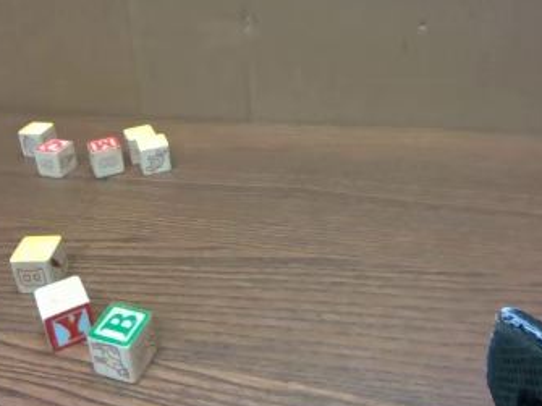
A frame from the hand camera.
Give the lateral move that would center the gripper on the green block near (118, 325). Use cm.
6.9 left
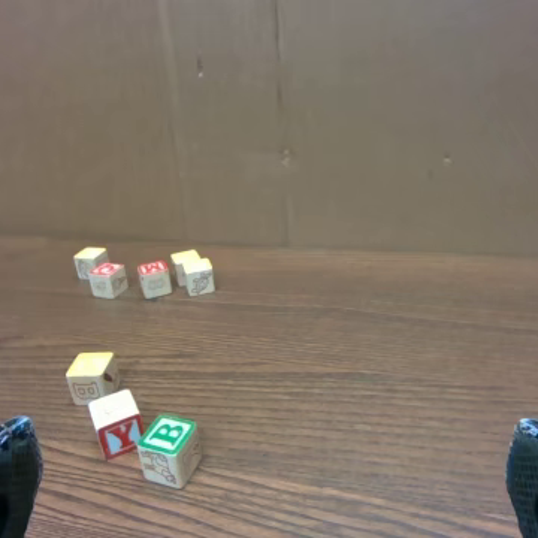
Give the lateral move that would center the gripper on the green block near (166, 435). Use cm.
6.9 left
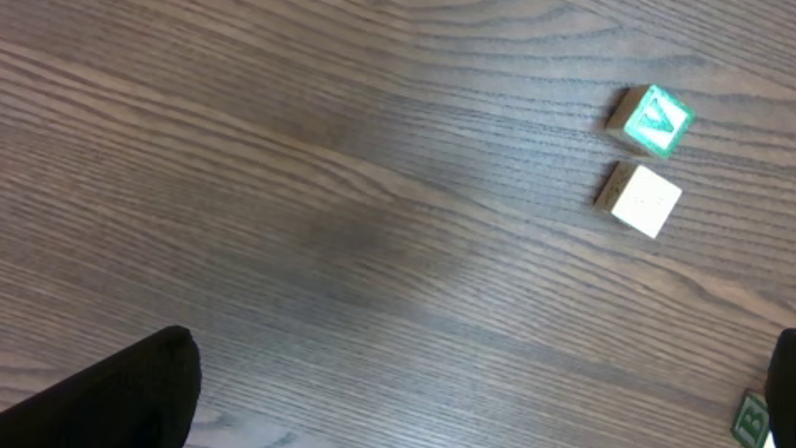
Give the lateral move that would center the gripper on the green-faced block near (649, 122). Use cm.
9.2 right
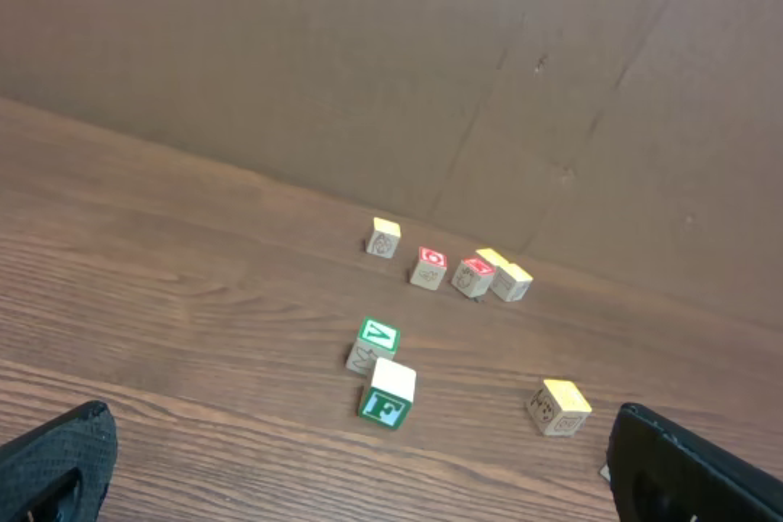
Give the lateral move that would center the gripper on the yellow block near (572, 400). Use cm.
16.5 right
